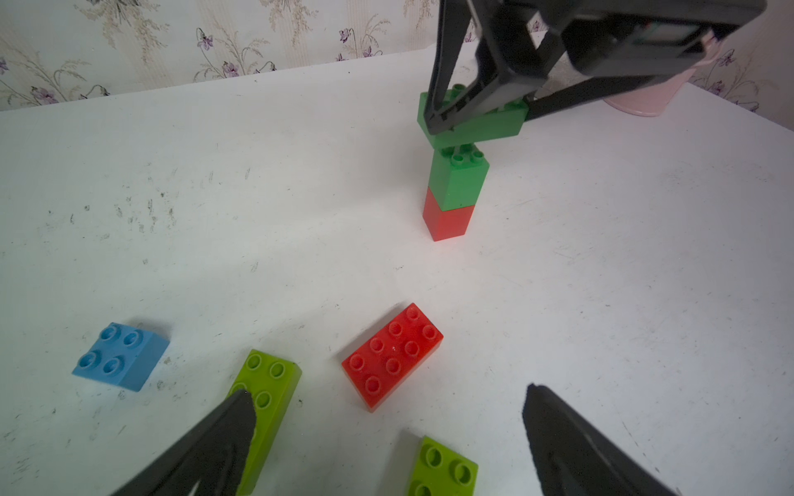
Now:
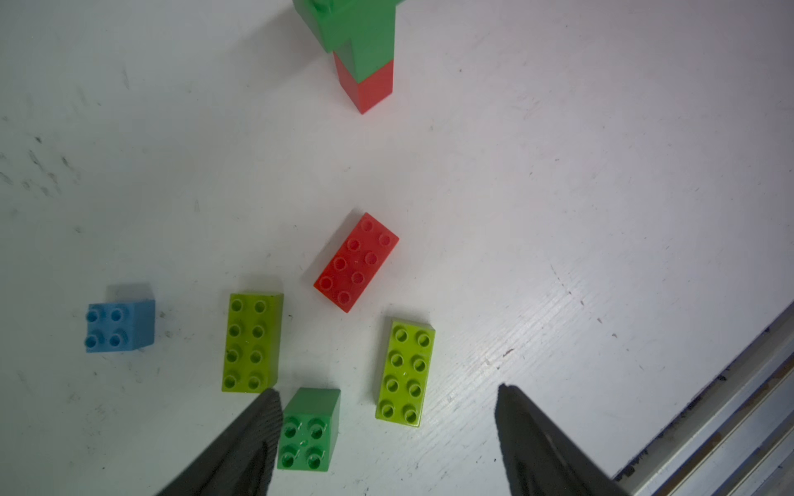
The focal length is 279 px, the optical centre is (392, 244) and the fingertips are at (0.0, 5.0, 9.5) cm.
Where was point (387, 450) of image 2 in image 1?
out of view
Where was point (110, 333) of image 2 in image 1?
[111, 356]
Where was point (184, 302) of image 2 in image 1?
[196, 353]
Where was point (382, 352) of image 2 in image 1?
[401, 483]
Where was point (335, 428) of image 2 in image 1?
out of view
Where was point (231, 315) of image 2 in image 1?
[242, 373]
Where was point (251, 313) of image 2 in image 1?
[265, 375]
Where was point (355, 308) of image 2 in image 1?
[380, 408]
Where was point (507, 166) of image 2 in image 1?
[556, 300]
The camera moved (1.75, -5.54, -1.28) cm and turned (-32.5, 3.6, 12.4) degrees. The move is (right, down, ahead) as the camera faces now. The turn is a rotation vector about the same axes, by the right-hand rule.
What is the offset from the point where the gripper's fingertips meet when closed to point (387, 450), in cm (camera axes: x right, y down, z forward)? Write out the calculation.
In image 1: out of view, so can't triangulate
Estimated depth ≈ 20.9 cm
Right of the camera ≈ -0.4 cm
Down from the camera ≈ 14.5 cm
From the fingertips = (right, down, depth) - fingertips = (-0.4, 14.5, 20.9) - (0.0, 5.0, 9.5) = (-0.4, 9.5, 11.4) cm
Would closing now pinch that exact spot? no
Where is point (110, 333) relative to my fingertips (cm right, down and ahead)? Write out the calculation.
In image 1: (111, 356)
Lens distortion: small
With the camera's turn undone = (111, 356) rotated by (32.5, -3.6, -12.4) degrees = (122, 251)
Disparity in y = 251 - 333 = -82 px
Pixels from centre = 251 - 244 = 7 px
Depth = (focal length * move down - pixels from centre * move ahead) / disparity = (279 * (-5.54) - 7 * (-1.28)) / (-82) = (-1545.66 - (-8.96)) / (-82) = -1536.7 / (-82) = 18.7 cm
Right of the camera ≈ -19.0 cm
Down from the camera ≈ 5.7 cm
From the fingertips = (right, down, depth) - fingertips = (-19.0, 5.7, 18.7) - (0.0, 5.0, 9.5) = (-19.0, 0.7, 9.2) cm
Would closing now pinch that exact spot? no
